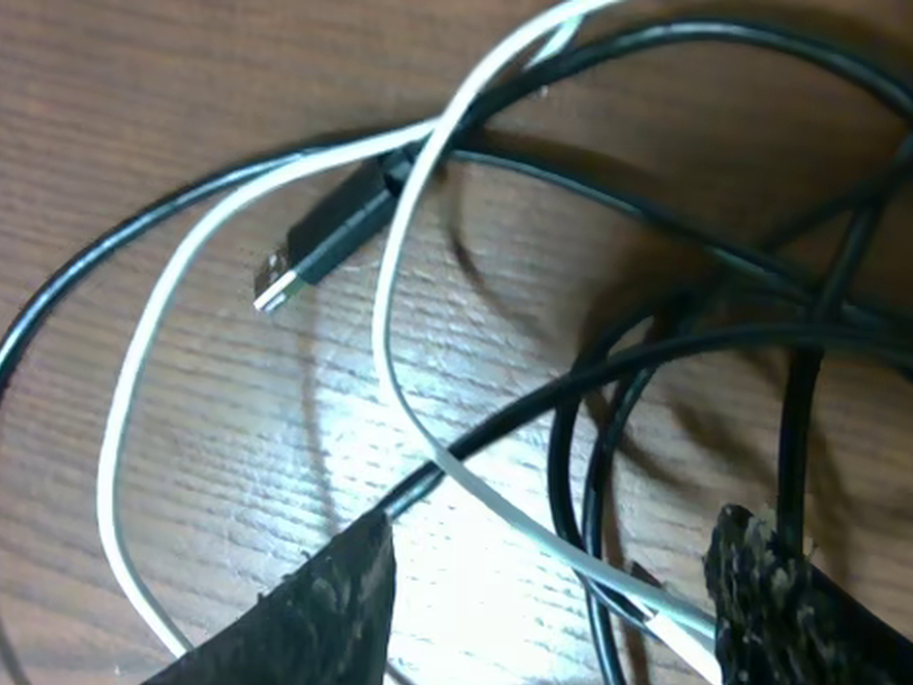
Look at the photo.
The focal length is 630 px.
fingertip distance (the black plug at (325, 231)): 0.088 metres.
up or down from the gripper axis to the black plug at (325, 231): Up.
